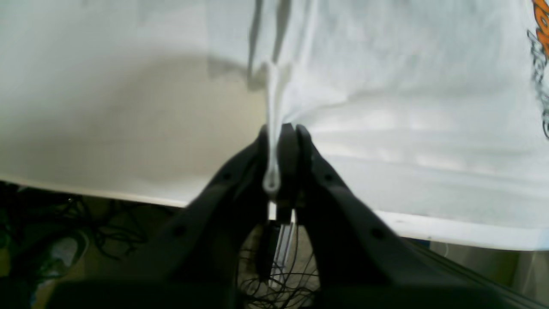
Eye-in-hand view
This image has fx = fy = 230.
depth of the surface at (x=295, y=272)
In millimeters, please.
Answer:
roughly 1012 millimetres
depth of the surface at (x=450, y=101)
In millimeters, please.
Answer:
roughly 181 millimetres
depth of the surface at (x=156, y=220)
In millimeters, please.
Answer:
roughly 842 millimetres
depth of the surface at (x=437, y=107)
In millimeters, please.
Answer:
roughly 179 millimetres
depth of the surface at (x=453, y=183)
In millimeters, please.
Answer:
roughly 187 millimetres
depth of the surface at (x=460, y=68)
In millimeters, please.
Answer:
roughly 179 millimetres
